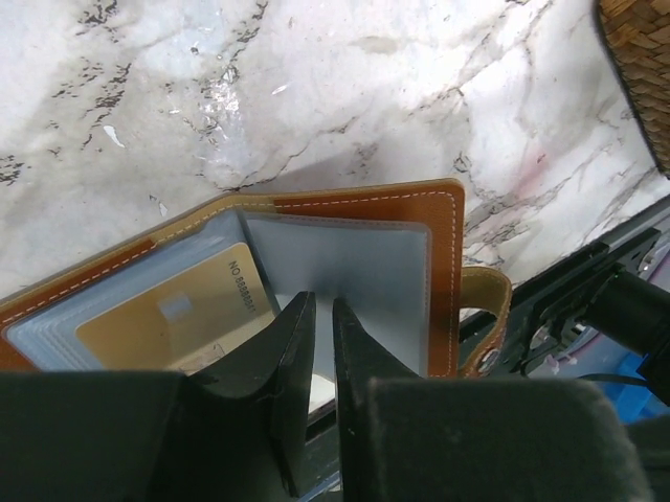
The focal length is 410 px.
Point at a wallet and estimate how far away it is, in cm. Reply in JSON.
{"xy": [375, 246], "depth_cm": 12.5}
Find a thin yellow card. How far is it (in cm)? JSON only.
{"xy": [184, 323], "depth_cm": 13.0}
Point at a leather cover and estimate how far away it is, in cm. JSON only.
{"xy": [433, 204], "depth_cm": 12.1}
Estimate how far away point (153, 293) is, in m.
0.119
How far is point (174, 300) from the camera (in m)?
0.124
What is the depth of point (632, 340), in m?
0.354
